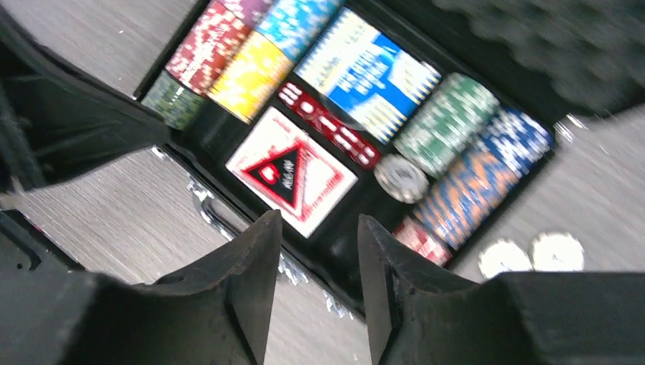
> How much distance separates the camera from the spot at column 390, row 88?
9.8 in
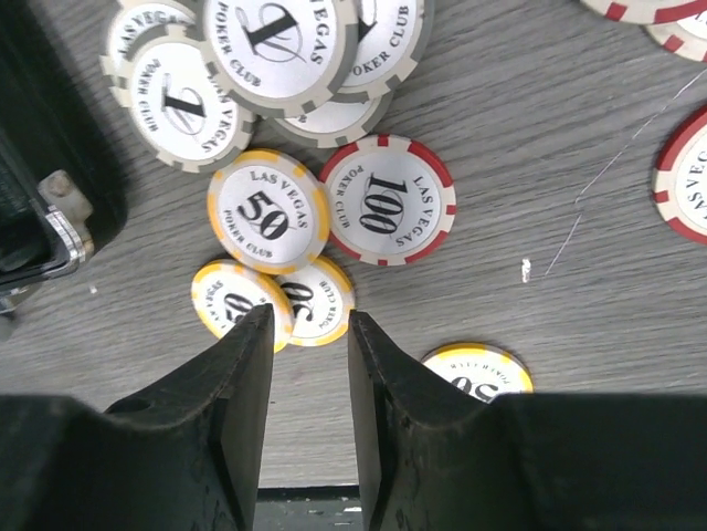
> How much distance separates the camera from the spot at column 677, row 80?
4.4 in
